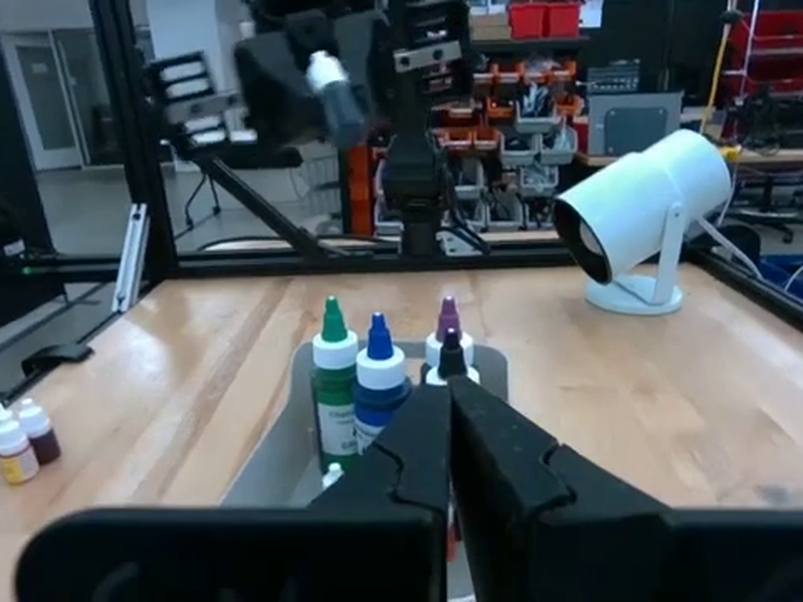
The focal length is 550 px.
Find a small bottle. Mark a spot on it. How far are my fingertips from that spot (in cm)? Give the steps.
Where the fingertips would meet: pixel (447, 396), depth: about 10.9 cm
Small bottle: pixel (35, 425), depth: about 37.3 cm
Ahead = object depth - fingertip depth = 37.3 - 10.9 = 26.4 cm
Right of the fingertips: about -25.8 cm
Down from the fingertips: about 6.6 cm
Distance = sqrt(ahead^2 + right^2 + down^2) = sqrt(26.4^2 + (-25.8)^2 + 6.6^2) = 37.5 cm
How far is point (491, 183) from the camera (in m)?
2.331
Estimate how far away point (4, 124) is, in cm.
269.1
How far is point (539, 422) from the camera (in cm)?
40.3
